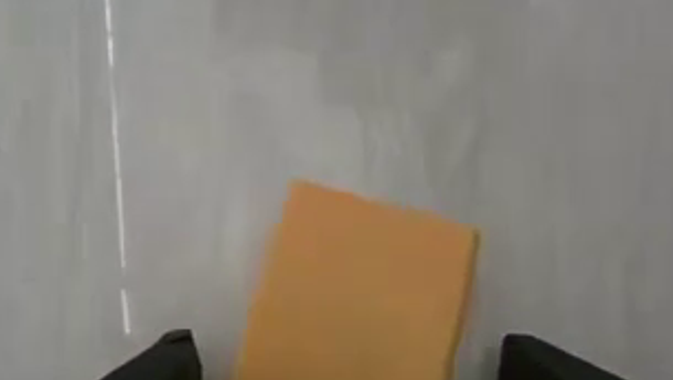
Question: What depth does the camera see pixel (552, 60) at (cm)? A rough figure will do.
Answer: The camera sees pixel (552, 60) at a depth of 13 cm.

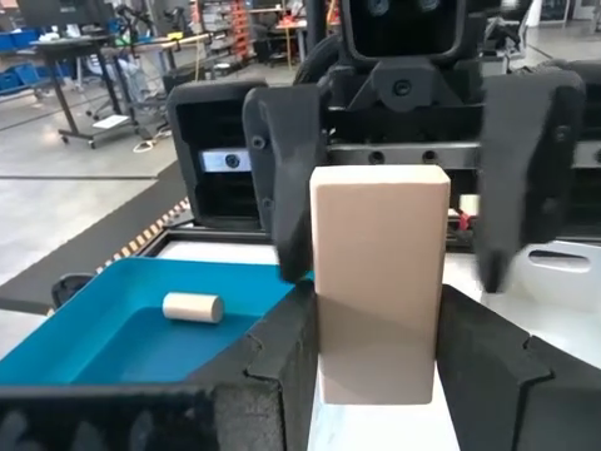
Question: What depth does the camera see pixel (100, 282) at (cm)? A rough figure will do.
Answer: The camera sees pixel (100, 282) at a depth of 46 cm.

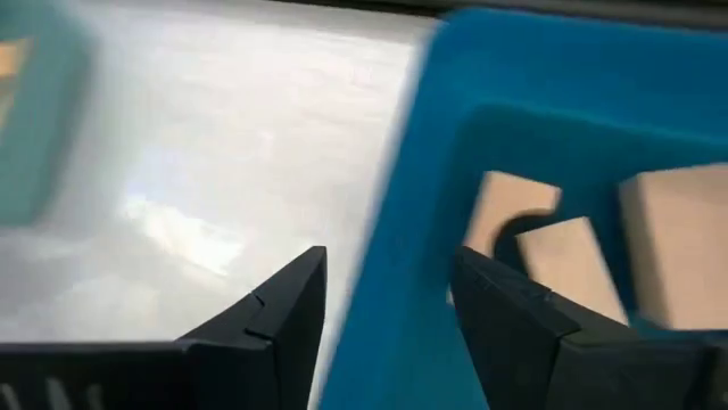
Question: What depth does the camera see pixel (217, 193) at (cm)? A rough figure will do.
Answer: The camera sees pixel (217, 193) at a depth of 24 cm.

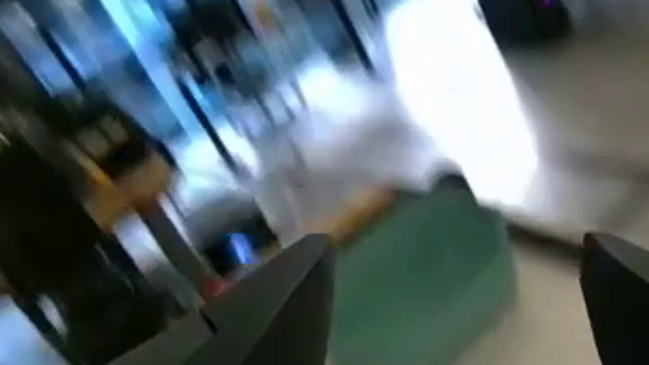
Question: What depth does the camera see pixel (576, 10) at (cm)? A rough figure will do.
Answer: The camera sees pixel (576, 10) at a depth of 368 cm.

